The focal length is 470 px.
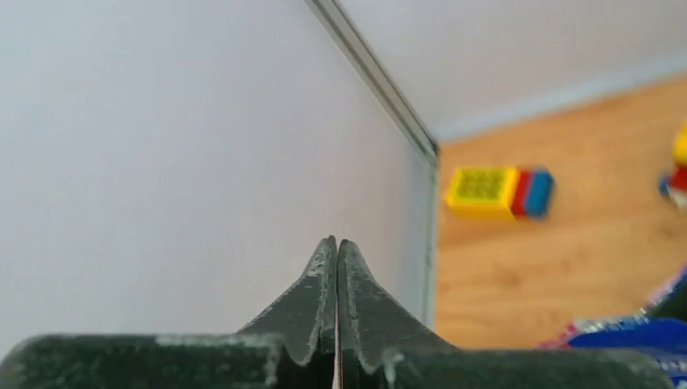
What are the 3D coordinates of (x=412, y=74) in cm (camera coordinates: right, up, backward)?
(11.0, 19.2, -74.7)

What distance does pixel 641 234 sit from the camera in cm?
55.3

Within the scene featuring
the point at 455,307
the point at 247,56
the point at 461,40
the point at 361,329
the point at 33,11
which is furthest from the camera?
the point at 461,40

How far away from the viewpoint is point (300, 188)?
54.1 cm

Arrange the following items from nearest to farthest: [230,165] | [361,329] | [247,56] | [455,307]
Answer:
[361,329], [230,165], [247,56], [455,307]

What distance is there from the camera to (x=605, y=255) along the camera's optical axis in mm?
562

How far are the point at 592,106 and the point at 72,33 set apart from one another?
2.209ft

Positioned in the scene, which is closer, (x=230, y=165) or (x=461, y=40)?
(x=230, y=165)

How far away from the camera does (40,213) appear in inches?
11.92

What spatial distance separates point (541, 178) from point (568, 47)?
19.6cm

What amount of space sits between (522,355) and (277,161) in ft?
1.623

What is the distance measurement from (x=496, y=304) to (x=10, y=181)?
0.538m

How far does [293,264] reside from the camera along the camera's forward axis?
0.505 metres

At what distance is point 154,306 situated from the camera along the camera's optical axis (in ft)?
1.173

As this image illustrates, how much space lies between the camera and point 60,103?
330 millimetres

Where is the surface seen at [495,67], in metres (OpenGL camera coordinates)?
(0.232, 0.194, -0.709)

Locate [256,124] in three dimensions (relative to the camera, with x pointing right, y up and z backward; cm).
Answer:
(-9.4, 7.5, -50.1)

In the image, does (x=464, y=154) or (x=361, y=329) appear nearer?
(x=361, y=329)

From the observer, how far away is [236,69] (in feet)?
1.616

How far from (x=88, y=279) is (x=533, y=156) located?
2.005ft

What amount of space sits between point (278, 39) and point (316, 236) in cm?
24.5

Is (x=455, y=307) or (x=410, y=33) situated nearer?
(x=455, y=307)

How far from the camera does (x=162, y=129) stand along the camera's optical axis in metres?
0.398
